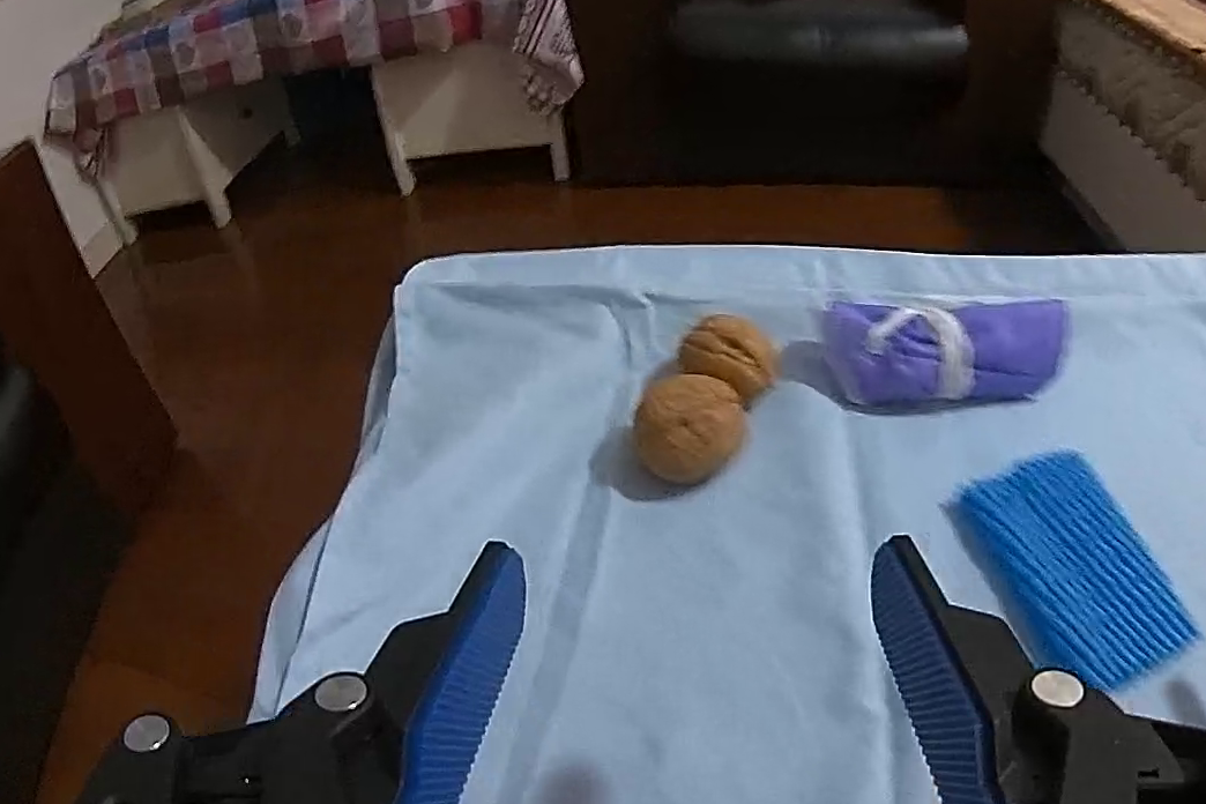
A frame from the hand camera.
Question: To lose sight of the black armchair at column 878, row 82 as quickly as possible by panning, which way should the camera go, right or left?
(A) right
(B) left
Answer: B

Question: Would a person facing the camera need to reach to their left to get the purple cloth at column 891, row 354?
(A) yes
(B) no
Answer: A

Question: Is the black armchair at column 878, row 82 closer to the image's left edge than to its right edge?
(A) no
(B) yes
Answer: A

